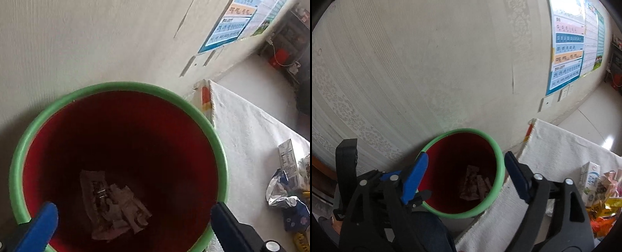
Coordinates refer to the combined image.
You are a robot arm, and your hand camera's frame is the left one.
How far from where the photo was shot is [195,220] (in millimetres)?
234

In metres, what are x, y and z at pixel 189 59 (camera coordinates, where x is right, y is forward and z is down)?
(0.101, 0.566, -0.196)

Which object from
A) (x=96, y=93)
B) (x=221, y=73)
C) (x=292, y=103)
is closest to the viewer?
(x=96, y=93)

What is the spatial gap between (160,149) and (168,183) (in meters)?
0.062

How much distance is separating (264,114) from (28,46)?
1.546 ft

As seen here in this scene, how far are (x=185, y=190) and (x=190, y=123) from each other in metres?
0.103

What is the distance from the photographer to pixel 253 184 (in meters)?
0.299

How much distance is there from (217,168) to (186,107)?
0.287ft

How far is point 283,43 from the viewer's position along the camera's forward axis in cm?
191.6

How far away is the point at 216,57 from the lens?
78.9 centimetres

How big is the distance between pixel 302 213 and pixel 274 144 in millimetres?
170

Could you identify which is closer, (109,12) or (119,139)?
(109,12)

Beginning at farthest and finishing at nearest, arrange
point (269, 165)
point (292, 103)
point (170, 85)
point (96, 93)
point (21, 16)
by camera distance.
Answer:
point (292, 103) → point (170, 85) → point (269, 165) → point (96, 93) → point (21, 16)

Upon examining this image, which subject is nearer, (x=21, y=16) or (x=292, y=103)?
(x=21, y=16)

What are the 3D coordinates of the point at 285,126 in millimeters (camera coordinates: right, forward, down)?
(346, 455, -10)

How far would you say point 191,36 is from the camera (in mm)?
446

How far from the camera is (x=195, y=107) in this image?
261 millimetres

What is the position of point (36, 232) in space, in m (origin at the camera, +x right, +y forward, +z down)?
(-0.054, 0.072, 0.048)

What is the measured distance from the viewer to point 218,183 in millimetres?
220

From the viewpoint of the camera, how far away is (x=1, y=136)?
0.207 m

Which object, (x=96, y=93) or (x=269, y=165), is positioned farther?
(x=269, y=165)

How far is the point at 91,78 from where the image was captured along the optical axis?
0.289m

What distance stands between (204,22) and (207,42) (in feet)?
0.467
